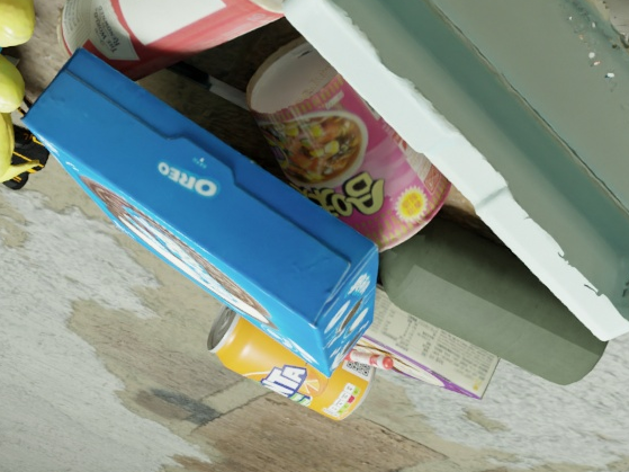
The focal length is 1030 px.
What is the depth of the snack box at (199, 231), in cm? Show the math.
Edges: (39, 95), (370, 323)
Actual span ≈ 24.7 cm
Span in pixels = √((370 − 39)² + (323 − 95)²) = 402 px
Distance from the camera = focal length × actual span / span in pixels = 1030 × 24.7 / 402 = 63.3 cm
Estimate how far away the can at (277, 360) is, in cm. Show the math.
Edges: (208, 334), (364, 397)
Actual span ≈ 15.3 cm
Span in pixels = √((364 − 208)² + (397 − 334)²) = 168 px
Distance from the camera = focal length × actual span / span in pixels = 1030 × 15.3 / 168 = 93.8 cm
